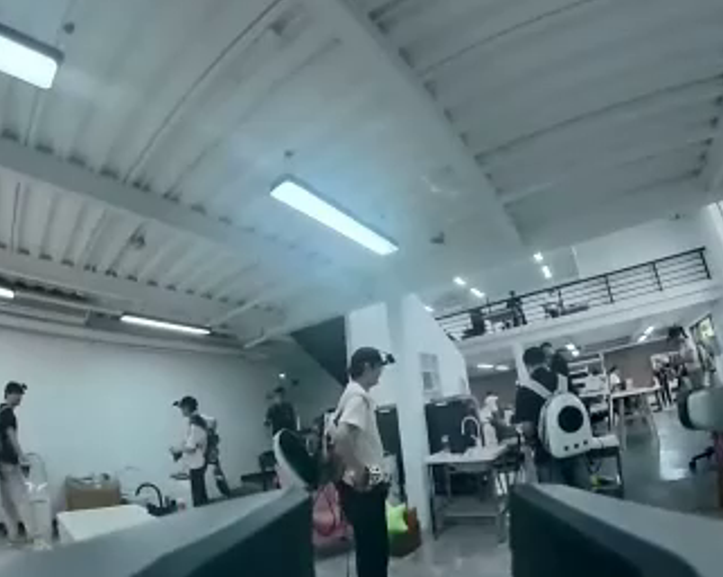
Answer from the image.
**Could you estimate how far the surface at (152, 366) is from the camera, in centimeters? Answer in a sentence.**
From where the picture was taken, the surface at (152, 366) is about 465.9 cm away.

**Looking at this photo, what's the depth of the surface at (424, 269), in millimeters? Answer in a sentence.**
The estimated depth of the surface at (424, 269) from the camera is 3809 mm.

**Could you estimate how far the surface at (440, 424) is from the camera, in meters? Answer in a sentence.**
The estimated depth of the surface at (440, 424) from the camera is 3.468 m.

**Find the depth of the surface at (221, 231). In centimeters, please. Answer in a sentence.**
The surface at (221, 231) appears at a camera distance of 278.7 cm.

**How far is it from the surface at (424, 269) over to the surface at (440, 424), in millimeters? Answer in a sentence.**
The straight-line distance between the surface at (424, 269) and the surface at (440, 424) is 1764 mm.

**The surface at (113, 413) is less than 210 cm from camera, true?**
No

